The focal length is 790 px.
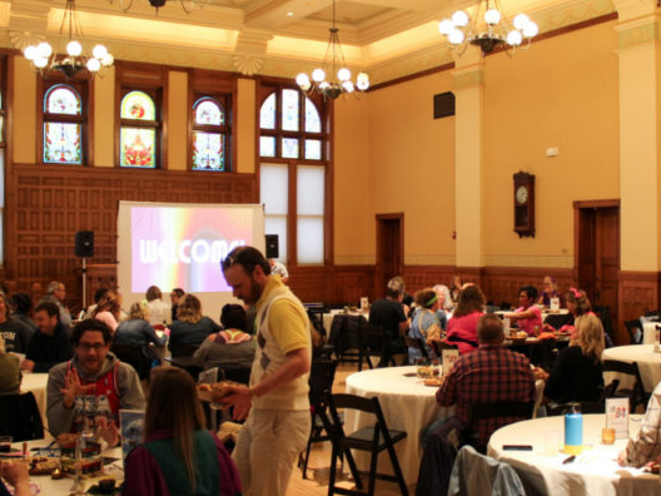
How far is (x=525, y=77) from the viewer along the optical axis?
1336 centimetres

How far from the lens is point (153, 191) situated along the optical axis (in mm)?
15482

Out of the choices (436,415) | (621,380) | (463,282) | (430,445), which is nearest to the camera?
(430,445)

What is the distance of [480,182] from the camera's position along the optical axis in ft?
46.6

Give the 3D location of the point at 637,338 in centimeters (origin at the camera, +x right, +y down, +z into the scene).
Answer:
(375, 111, 953)

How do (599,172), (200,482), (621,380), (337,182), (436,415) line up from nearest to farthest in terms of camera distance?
(200,482)
(436,415)
(621,380)
(599,172)
(337,182)

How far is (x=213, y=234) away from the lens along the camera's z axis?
14.7m

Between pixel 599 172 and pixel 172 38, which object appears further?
pixel 172 38

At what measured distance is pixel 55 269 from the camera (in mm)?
14721

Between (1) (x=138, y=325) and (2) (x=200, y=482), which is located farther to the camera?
(1) (x=138, y=325)

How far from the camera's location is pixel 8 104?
47.0 ft

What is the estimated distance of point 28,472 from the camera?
301 centimetres

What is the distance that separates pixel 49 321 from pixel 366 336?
4.47 meters

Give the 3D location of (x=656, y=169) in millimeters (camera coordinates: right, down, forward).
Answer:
(4583, -1100, 10989)

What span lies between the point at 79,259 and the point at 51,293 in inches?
193

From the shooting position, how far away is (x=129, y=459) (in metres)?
2.69

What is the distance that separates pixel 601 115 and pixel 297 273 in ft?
24.1

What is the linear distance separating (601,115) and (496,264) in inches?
130

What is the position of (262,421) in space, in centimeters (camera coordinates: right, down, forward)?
(-31, 78, 355)

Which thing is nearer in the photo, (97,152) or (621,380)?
(621,380)

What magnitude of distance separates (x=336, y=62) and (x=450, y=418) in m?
13.3

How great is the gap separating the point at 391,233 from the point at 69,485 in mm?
14361

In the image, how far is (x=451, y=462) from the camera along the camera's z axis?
355cm
